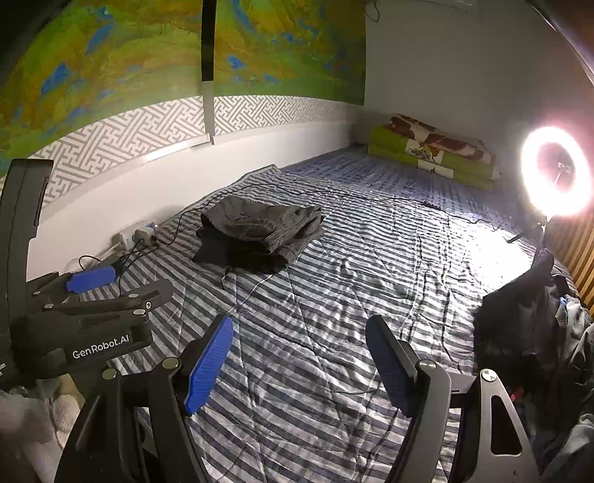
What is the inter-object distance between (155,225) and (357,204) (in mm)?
619

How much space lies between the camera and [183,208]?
0.689m

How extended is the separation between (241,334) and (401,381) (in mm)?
303

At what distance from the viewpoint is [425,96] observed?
1.185m

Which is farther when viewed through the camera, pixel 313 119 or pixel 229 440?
pixel 313 119

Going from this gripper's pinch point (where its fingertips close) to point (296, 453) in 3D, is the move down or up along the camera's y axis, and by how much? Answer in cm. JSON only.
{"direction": "down", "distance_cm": 19.1}

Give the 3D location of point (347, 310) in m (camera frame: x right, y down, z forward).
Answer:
(0.081, 0.087, 0.372)

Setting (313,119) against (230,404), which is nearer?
(230,404)

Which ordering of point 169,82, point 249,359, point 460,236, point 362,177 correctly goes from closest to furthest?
point 249,359, point 169,82, point 460,236, point 362,177

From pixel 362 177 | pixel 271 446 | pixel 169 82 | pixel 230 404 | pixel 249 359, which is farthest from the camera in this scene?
pixel 362 177

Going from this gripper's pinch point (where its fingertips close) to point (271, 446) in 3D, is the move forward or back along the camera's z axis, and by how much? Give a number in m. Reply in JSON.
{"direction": "forward", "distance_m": 0.072}

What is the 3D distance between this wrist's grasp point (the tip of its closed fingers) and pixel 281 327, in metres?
0.231

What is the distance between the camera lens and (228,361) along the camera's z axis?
0.978 feet

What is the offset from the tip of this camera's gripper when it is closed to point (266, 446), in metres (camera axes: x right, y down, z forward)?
(-0.039, 0.186, 0.072)

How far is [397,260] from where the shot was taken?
18.65 inches

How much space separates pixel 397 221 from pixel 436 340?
39.5cm

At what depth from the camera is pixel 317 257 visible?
0.487 metres

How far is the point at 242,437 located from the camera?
0.208 metres

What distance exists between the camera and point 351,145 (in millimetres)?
1615

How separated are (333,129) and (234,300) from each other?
4.294 feet

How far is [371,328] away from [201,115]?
71.8cm

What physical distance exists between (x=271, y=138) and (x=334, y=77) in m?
0.634

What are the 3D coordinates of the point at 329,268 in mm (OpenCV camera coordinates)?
(61, 21, 459)

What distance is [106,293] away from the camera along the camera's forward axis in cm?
37.9

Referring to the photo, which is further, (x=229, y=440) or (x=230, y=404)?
(x=230, y=404)

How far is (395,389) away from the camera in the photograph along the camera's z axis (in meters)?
0.074

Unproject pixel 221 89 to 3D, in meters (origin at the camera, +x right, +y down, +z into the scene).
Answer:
(-0.242, -0.525, 0.546)
